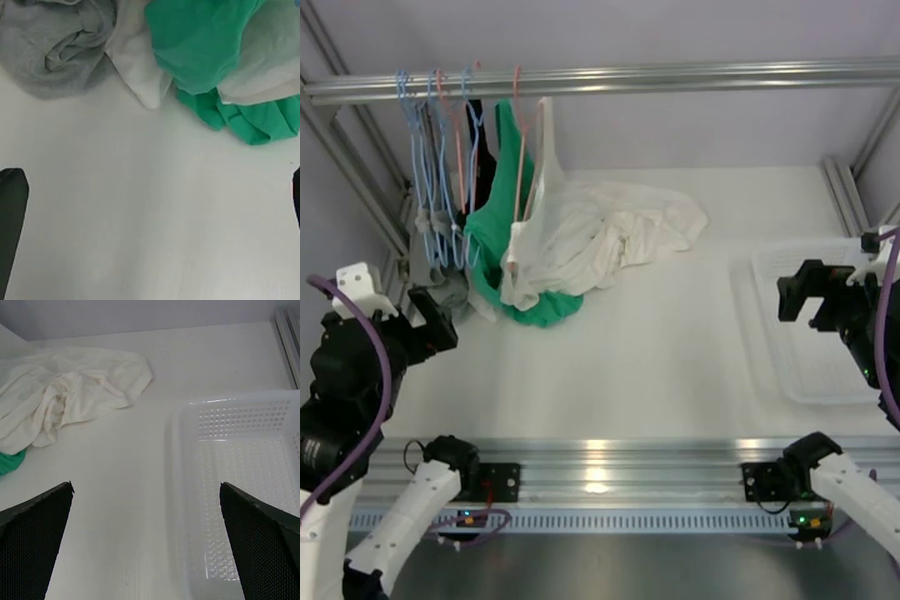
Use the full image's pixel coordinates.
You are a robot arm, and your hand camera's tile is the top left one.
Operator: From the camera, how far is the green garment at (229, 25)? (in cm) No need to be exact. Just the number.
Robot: 27
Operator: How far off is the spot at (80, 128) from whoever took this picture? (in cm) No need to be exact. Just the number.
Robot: 48
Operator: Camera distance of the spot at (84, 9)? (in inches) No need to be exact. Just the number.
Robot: 18
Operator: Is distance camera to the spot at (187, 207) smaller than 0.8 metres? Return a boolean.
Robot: True
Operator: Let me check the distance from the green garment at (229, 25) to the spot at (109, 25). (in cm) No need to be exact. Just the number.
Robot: 22
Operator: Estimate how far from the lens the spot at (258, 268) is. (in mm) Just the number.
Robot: 469
